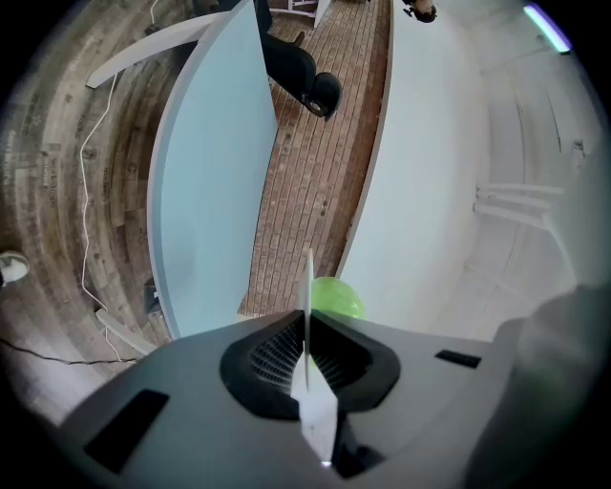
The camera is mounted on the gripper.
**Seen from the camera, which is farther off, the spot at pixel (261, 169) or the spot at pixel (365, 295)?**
the spot at pixel (365, 295)

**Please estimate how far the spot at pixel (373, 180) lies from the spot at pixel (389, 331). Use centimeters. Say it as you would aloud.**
ninety-six centimetres

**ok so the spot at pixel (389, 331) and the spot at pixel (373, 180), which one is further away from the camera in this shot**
the spot at pixel (373, 180)

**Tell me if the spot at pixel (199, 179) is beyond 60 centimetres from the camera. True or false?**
false

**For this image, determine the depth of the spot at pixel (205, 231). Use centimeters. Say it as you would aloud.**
thirty-three centimetres

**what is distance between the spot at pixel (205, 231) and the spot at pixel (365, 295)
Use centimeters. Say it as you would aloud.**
one hundred sixteen centimetres

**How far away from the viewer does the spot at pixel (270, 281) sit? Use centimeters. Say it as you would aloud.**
one hundred eleven centimetres

